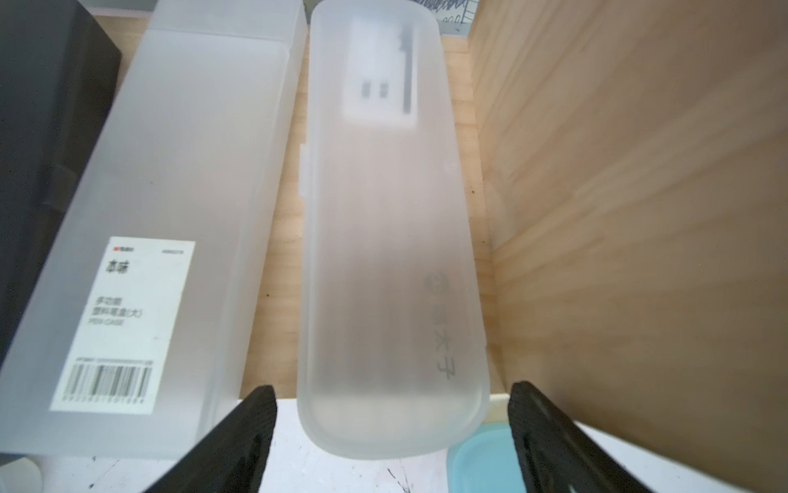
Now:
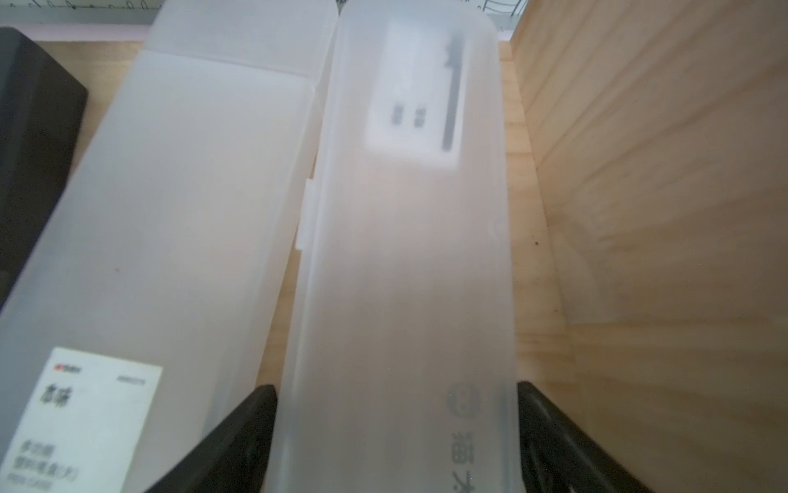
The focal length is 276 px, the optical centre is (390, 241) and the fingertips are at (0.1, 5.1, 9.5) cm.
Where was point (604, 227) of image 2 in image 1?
[511, 167]
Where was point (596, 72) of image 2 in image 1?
[508, 54]
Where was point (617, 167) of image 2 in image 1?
[517, 120]
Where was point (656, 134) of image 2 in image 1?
[534, 91]
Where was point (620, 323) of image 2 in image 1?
[516, 235]
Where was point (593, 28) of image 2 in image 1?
[507, 23]
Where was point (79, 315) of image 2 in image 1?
[128, 212]
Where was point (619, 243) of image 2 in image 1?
[518, 175]
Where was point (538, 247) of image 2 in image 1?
[474, 195]
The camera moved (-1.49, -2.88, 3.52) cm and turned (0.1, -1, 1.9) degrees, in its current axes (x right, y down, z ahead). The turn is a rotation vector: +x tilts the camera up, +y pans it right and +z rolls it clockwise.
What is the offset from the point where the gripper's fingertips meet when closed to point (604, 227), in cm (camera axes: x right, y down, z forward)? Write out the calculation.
Match in image 1: (511, 167)
Lens distortion: small
Without the rotation = (511, 167) rotated by (-0.1, 1, -1.9) degrees = (514, 163)
Shift in x = 514 - 604 = -90 px
Pixels from centre = 514 - 390 = 124 px
Depth = (focal length × move right - pixels from centre × move ahead) / shift = (276 × (-1.49) - 124 × 3.52) / (-90) = (-411.24 - 436.48) / (-90) = -847.72 / (-90) = 9.4 cm
Right of the camera = (x - centre x) × depth / focal length = (604 - 390) × 9.4 / 276 = 7.3 cm
Down from the camera = (y - centre y) × depth / focal length = (227 - 241) × 9.4 / 276 = -0.5 cm
Offset = (right, down, depth) - fingertips = (7.3, -0.5, 9.4) - (0.1, 5.1, 9.5) = (7.2, -5.6, -0.1) cm
Would the fingertips close on that exact spot? no
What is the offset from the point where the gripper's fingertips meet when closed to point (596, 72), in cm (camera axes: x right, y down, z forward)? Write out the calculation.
Match in image 1: (508, 54)
Lens distortion: small
Without the rotation = (508, 54) rotated by (-0.1, 1, -1.9) degrees = (507, 49)
Shift in x = 507 - 596 = -89 px
Pixels from centre = 507 - 390 = 117 px
Depth = (focal length × move right - pixels from centre × move ahead) / shift = (276 × (-1.49) - 117 × 3.52) / (-89) = (-411.24 - 411.84) / (-89) = -823.08 / (-89) = 9.2 cm
Right of the camera ≈ 6.9 cm
Down from the camera ≈ -5.3 cm
Offset = (right, down, depth) - fingertips = (6.9, -5.3, 9.2) - (0.1, 5.1, 9.5) = (6.8, -10.4, -0.3) cm
Would the fingertips close on that exact spot? no
